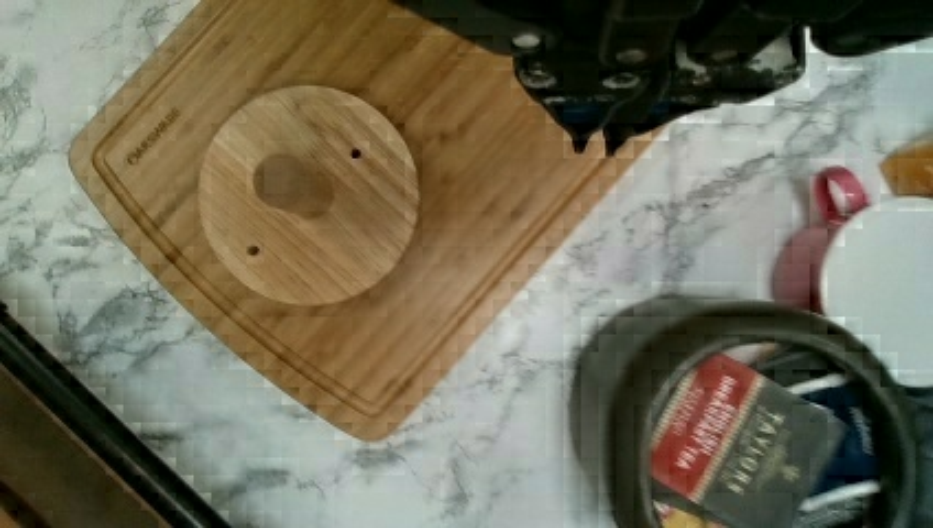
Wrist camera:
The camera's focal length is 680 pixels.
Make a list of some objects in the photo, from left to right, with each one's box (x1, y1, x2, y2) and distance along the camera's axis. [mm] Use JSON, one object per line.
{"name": "wooden cutting board", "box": [70, 0, 647, 440], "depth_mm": 442}
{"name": "round wooden lid", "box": [198, 86, 420, 306], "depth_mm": 392}
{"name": "tea bag packet", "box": [651, 354, 845, 528], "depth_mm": 349}
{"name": "tea bag packet", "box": [759, 350, 880, 528], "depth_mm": 353}
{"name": "red mug", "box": [772, 167, 869, 312], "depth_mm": 449}

